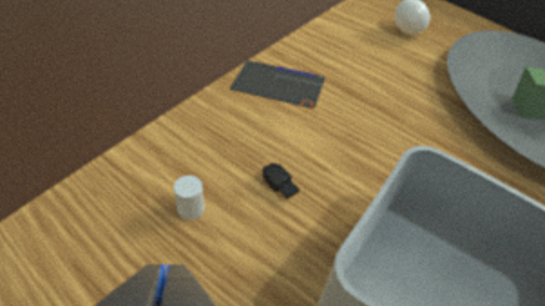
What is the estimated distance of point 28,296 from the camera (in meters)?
0.251

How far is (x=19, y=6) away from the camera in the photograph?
7.379ft

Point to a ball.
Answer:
(411,17)

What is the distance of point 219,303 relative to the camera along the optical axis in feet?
0.868

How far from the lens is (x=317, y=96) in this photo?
41.2 cm

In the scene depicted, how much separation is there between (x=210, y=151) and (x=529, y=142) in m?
0.305

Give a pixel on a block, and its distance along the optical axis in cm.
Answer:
(544, 95), 38.0 cm

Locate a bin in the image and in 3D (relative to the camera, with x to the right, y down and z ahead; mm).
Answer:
(464, 290), at (138, 96, 274)

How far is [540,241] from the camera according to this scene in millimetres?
265

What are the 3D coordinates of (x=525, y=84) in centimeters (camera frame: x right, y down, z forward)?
(26.6, -6.5, 39.2)

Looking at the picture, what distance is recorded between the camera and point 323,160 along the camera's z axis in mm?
357

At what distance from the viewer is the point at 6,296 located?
24.7 centimetres

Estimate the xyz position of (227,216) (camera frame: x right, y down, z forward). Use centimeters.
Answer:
(-3.3, 4.7, 31.3)

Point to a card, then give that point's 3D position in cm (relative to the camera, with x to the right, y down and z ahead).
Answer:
(279, 84), at (0.8, -6.8, 42.4)

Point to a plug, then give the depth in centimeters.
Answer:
(279,180), 32.7 centimeters

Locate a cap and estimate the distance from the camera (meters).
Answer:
[189, 196], 0.289 meters

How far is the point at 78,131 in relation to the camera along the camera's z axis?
4.912ft
